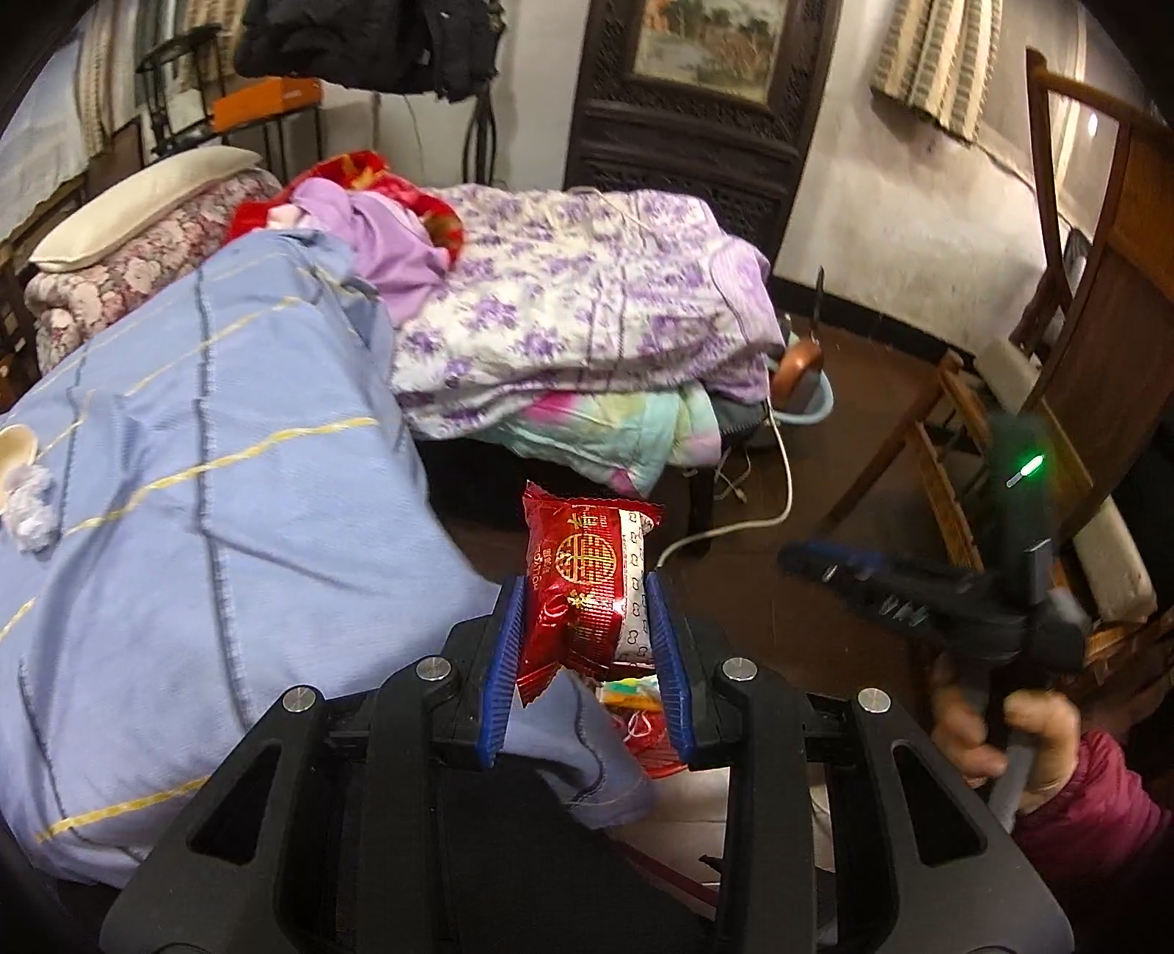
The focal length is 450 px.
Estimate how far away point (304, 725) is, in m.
0.054
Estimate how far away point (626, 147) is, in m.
0.916
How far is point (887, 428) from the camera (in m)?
1.095
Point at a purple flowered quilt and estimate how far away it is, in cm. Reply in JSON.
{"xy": [588, 294], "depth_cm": 51.0}
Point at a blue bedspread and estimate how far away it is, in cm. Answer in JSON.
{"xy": [221, 529], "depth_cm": 15.4}
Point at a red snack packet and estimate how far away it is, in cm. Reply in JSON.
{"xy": [588, 588], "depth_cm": 11.3}
